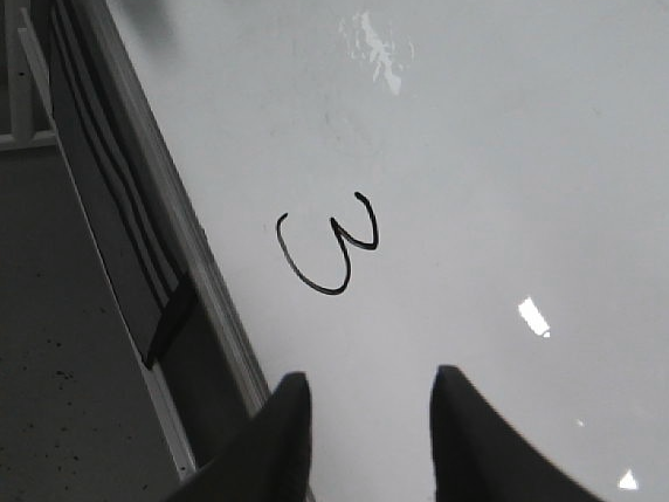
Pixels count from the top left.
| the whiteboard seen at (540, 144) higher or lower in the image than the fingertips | Higher. |
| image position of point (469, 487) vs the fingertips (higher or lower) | Lower. |
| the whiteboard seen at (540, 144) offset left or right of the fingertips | 9.1cm to the right. |
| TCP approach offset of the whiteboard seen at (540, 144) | 21.4cm. |
